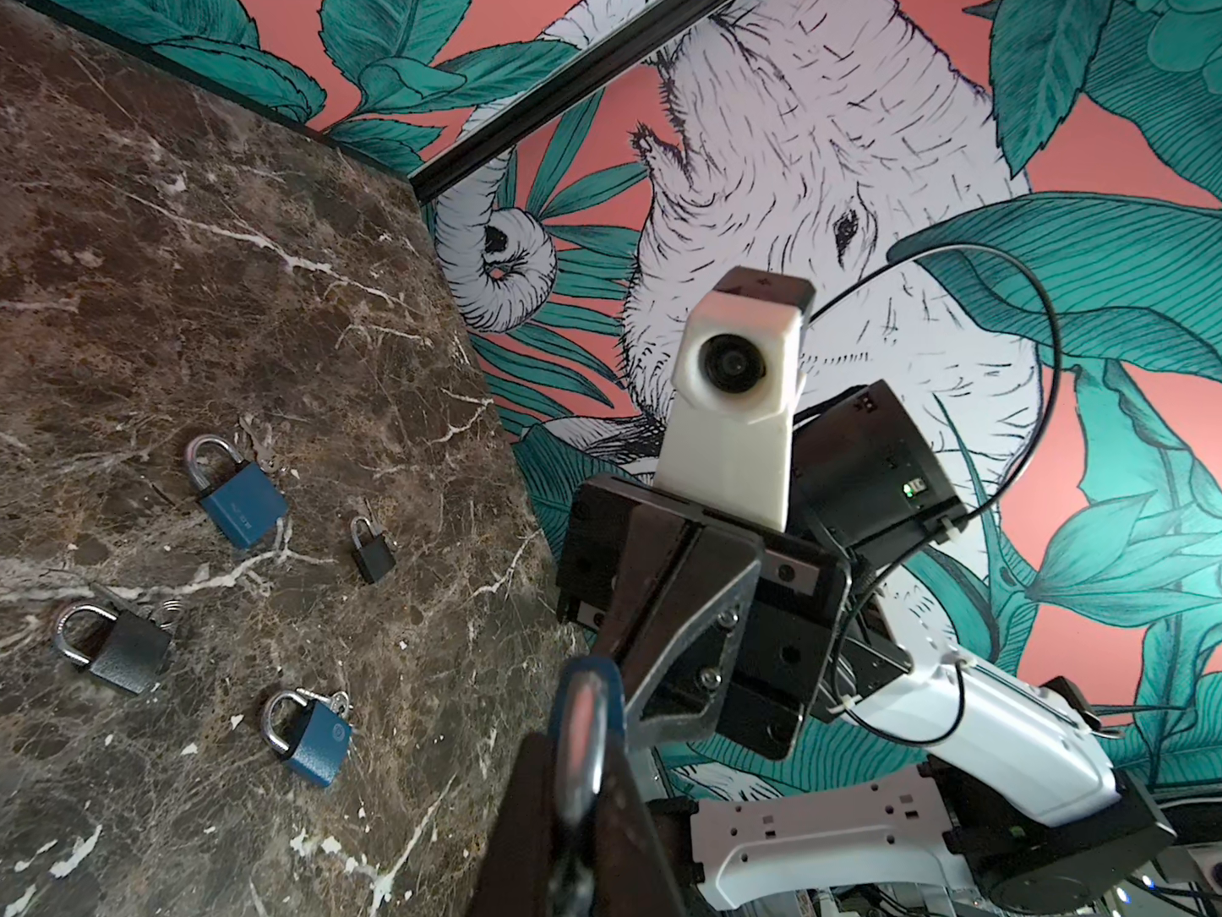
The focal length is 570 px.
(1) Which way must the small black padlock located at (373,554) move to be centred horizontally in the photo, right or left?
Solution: right
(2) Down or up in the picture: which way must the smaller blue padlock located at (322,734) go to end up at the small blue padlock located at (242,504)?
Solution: up
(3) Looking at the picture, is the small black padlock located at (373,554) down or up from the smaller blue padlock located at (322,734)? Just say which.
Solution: up
